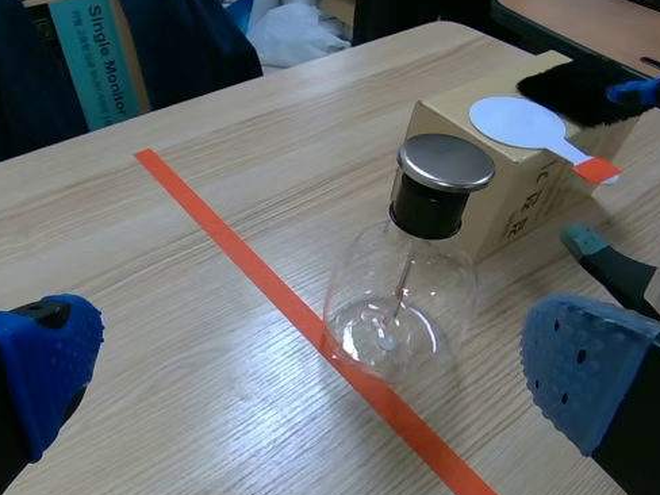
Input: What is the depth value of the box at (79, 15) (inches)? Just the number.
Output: 22.0
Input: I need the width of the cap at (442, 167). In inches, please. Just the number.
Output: 1.6
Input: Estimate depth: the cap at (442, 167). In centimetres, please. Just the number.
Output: 26.7
